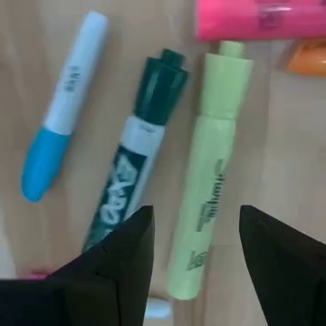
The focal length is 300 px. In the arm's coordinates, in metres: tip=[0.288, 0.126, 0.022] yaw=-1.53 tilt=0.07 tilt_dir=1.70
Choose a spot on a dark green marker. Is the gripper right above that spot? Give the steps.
Dark green marker: at (136, 172)
Going straight down, the gripper lands at: (195, 192)
Gap right in the picture: about -0.026 m
Gap up in the picture: about 0.008 m
Picture right, in the arm's axes = (cos(yaw), sin(yaw)) = (cos(-1.53), sin(-1.53)) = (0.041, -0.999)
Picture up, in the arm's axes = (-sin(yaw), cos(yaw)) = (0.999, 0.041)
Move = gap right * picture right + gap up * picture up = -0.026 * (0.041, -0.999) + 0.008 * (0.999, 0.041) = (0.007, 0.026) m
Goal = tip + move = (0.288, 0.126) + (0.007, 0.026) = (0.295, 0.152) m
Distance to move = sqrt(0.007^2 + 0.026^2) = 0.027 m
Lined up (within 0.02 m)? 0.027 >= 0.02, so no
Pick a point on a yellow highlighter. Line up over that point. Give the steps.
Yellow highlighter: at (208, 172)
Going straight down, the gripper lands at: (195, 192)
Gap right in the picture: about 0.005 m
Gap up in the picture: about 0.009 m
Picture right, in the arm's axes = (cos(yaw), sin(yaw)) = (cos(-1.53), sin(-1.53)) = (0.041, -0.999)
Picture up, in the arm's axes = (-sin(yaw), cos(yaw)) = (0.999, 0.041)
Move = gap right * picture right + gap up * picture up = 0.005 * (0.041, -0.999) + 0.009 * (0.999, 0.041) = (0.009, -0.005) m
Goal = tip + move = (0.288, 0.126) + (0.009, -0.005) = (0.297, 0.121) m
Distance to move = sqrt(0.009^2 + (-0.005)^2) = 0.010 m
Lined up before moving (within 0.02 m)? 0.010 < 0.02, so yes
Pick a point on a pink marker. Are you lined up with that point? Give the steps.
Pink marker: at (322, 18)
Going straight down, the gripper lands at: (195, 192)
Gap right in the picture: about 0.042 m
Gap up in the picture: about 0.067 m
Picture right, in the arm's axes = (cos(yaw), sin(yaw)) = (cos(-1.53), sin(-1.53)) = (0.041, -0.999)
Picture up, in the arm's axes = (-sin(yaw), cos(yaw)) = (0.999, 0.041)
Move = gap right * picture right + gap up * picture up = 0.042 * (0.041, -0.999) + 0.067 * (0.999, 0.041) = (0.069, -0.039) m
Goal = tip + move = (0.288, 0.126) + (0.069, -0.039) = (0.357, 0.087) m
Distance to move = sqrt(0.069^2 + (-0.039)^2) = 0.079 m
Lined up (within 0.02 m)? 0.079 >= 0.02, so no
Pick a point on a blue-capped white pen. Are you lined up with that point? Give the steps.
Blue-capped white pen: at (63, 118)
Going straight down, the gripper lands at: (195, 192)
Gap right in the picture: about -0.057 m
Gap up in the picture: about 0.030 m
Picture right, in the arm's axes = (cos(yaw), sin(yaw)) = (cos(-1.53), sin(-1.53)) = (0.041, -0.999)
Picture up, in the arm's axes = (-sin(yaw), cos(yaw)) = (0.999, 0.041)
Move = gap right * picture right + gap up * picture up = -0.057 * (0.041, -0.999) + 0.030 * (0.999, 0.041) = (0.028, 0.058) m
Goal = tip + move = (0.288, 0.126) + (0.028, 0.058) = (0.316, 0.184) m
Distance to move = sqrt(0.028^2 + 0.058^2) = 0.064 m
Lined up (within 0.02 m)? 0.064 >= 0.02, so no
